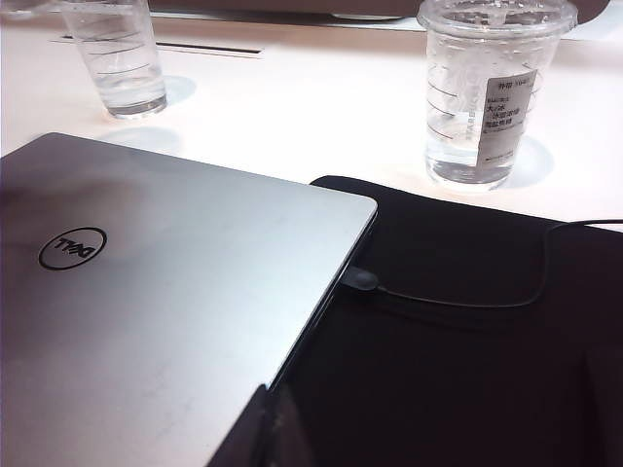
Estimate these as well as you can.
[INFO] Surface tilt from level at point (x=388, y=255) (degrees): 2 degrees
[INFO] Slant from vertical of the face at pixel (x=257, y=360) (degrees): 89 degrees
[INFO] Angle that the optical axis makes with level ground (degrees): 40 degrees
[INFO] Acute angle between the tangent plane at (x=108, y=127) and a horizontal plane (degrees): 0 degrees
